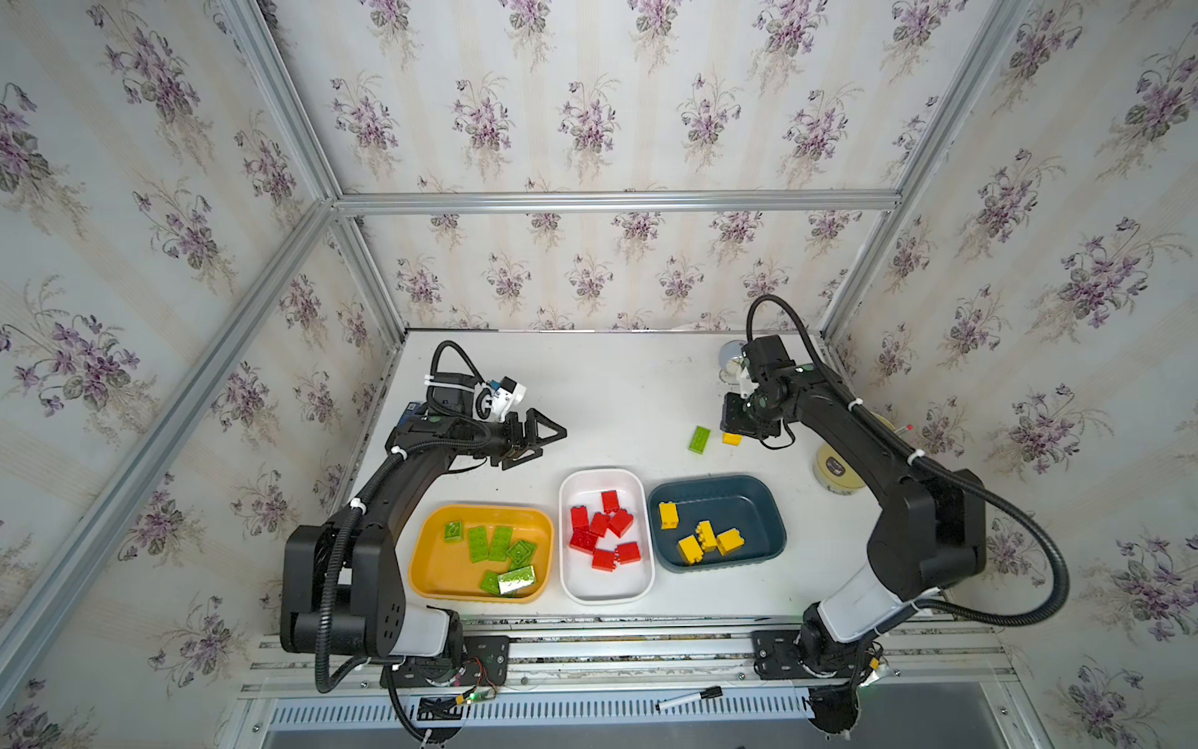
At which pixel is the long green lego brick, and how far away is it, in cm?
(478, 536), 86.6 cm
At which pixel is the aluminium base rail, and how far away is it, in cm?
(670, 680), 73.3 cm
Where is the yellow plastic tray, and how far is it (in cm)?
(441, 568), 83.3 cm
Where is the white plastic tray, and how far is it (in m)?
(606, 513), 0.899 m
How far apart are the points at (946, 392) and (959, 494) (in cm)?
56.1
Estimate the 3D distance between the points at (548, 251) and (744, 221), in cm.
47.5
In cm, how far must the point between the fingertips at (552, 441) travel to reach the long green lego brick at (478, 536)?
24.2
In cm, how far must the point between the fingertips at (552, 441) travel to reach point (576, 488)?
13.8
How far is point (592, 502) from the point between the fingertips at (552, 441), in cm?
18.3
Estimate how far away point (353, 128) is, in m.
0.918
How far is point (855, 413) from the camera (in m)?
0.558
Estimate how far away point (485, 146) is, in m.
0.951
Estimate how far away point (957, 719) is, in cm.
70.9
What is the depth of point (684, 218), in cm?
106.8
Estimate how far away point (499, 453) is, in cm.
74.3
